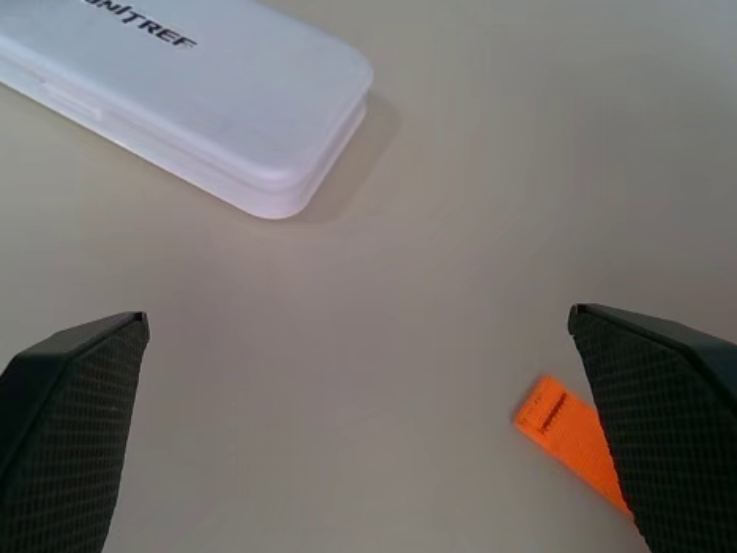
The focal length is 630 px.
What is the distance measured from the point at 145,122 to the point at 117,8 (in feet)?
0.172

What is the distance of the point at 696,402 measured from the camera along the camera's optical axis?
74 millimetres

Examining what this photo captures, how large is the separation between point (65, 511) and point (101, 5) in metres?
0.217

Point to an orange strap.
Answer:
(565, 435)

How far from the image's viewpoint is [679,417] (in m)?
0.077

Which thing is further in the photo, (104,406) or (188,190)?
(188,190)

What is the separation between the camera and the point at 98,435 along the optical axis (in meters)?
0.077

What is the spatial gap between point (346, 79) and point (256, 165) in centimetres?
5.4

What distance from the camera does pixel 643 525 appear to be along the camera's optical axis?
0.276 ft

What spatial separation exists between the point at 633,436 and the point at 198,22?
21.4 centimetres

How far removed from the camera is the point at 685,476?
2.99 inches

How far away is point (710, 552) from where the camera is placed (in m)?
0.072

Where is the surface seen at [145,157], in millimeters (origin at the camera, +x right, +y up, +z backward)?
(-83, 45, -226)

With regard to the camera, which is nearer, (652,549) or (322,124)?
(652,549)

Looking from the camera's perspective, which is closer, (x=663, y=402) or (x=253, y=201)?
(x=663, y=402)

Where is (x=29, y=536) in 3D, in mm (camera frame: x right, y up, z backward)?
(-34, -26, -59)

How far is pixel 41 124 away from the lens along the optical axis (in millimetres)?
226

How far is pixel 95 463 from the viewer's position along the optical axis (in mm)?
76
